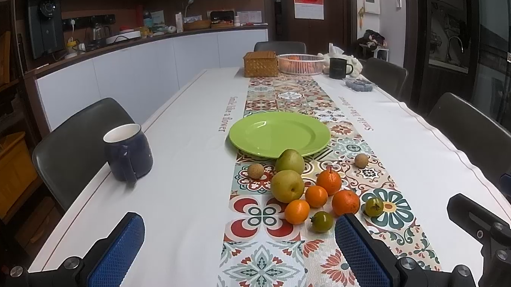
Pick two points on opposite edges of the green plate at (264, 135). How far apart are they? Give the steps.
Actual span ≈ 21.8 cm
Opposite edges: (229, 135), (330, 135)
Span in the image = 330 − 229 = 101 px
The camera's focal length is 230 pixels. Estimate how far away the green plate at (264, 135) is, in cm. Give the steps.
Depth = focal length × actual span / span in the image = 230 × 21.8 / 101 = 49.6 cm
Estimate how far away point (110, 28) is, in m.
1.572
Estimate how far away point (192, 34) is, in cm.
194.6
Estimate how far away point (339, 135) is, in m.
0.507
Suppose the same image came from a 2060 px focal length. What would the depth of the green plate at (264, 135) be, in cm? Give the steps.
Depth = focal length × actual span / span in the image = 2060 × 21.8 / 101 = 444.6 cm
